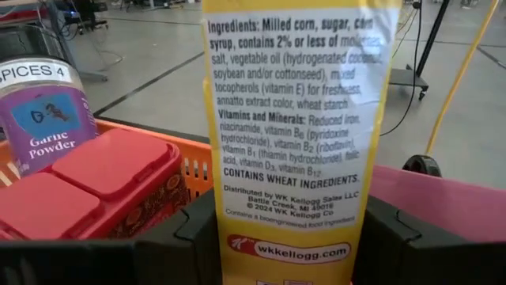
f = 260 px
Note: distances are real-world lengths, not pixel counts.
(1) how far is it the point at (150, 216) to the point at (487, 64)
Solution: 160.9 inches
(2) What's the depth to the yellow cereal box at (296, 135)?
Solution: 2.3 inches
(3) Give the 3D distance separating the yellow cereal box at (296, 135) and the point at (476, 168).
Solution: 76.7 inches
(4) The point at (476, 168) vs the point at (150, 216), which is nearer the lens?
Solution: the point at (150, 216)
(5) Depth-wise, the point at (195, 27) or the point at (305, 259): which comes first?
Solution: the point at (305, 259)
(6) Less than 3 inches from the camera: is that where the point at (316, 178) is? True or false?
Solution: true
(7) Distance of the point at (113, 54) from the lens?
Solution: 126.8 inches
